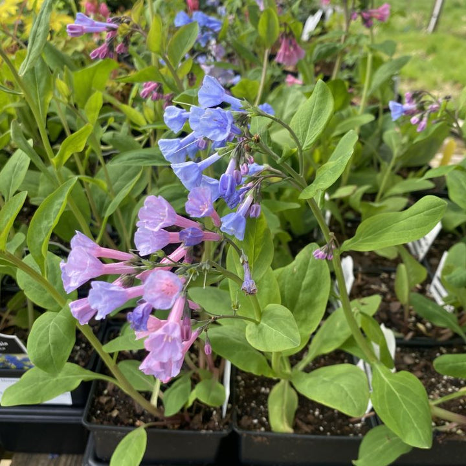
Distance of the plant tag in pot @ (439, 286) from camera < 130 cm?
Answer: yep
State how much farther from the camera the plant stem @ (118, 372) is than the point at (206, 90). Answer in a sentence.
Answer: Compared with the point at (206, 90), the plant stem @ (118, 372) is farther from the lens by 12.0 cm.
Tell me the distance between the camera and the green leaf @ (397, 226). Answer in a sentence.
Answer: The green leaf @ (397, 226) lies at roughly 49.6 cm from the camera.
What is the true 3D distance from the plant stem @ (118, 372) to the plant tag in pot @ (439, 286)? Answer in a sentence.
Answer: A straight line from the plant stem @ (118, 372) to the plant tag in pot @ (439, 286) would be 33.7 cm long.
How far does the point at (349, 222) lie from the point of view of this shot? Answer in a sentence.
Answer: In camera coordinates, the point at (349, 222) has a depth of 85.9 cm.
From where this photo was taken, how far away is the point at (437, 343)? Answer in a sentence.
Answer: The point at (437, 343) is at a depth of 69.4 cm.
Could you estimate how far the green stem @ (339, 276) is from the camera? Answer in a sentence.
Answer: In this image, the depth of the green stem @ (339, 276) is roughly 52.3 cm.
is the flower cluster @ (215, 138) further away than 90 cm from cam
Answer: nope
